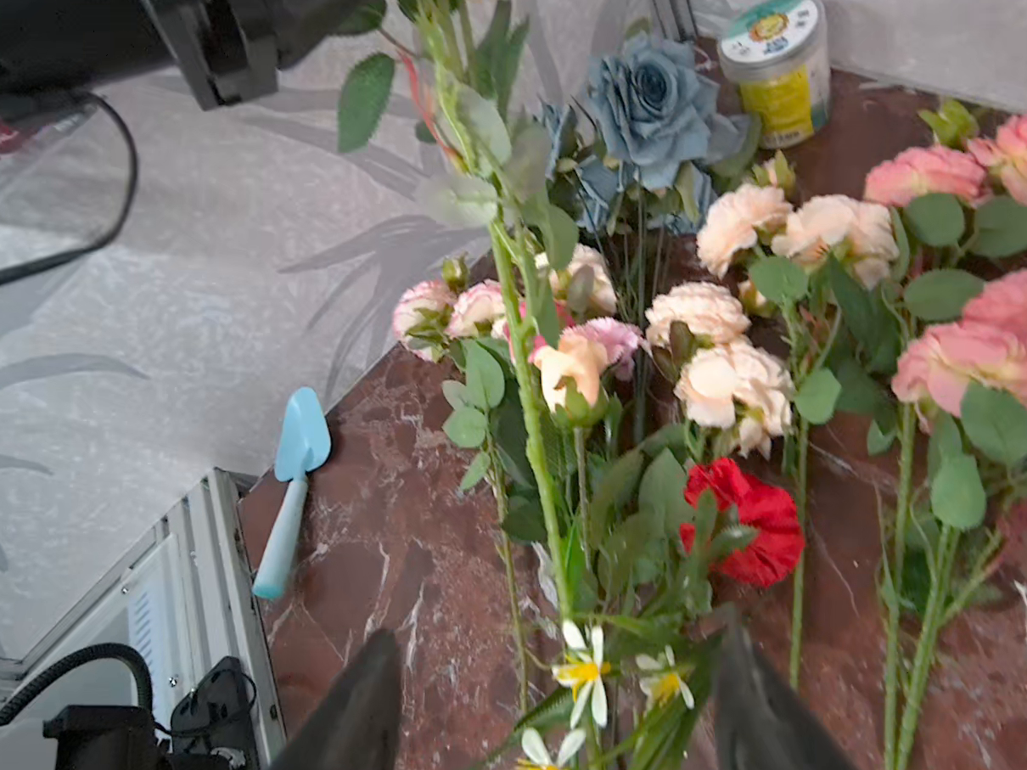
If I drew a straight line from the jar at (772, 44) to the blue rose at (648, 94), how long would it be? Give it in centimetres. Format: JSON
Answer: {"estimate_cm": 13.1}
For my lab report, what is the width of the blue rose at (648, 94)? Give it in centimetres. Format: JSON
Answer: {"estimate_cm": 9.2}
How far back from the lens is the jar at (772, 44)? Give it in centimetres. Format: JSON
Answer: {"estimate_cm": 46.0}
Compute the depth of the blue rose at (648, 94) in camera coordinates. Give it in centimetres. Format: JSON
Answer: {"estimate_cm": 41.2}
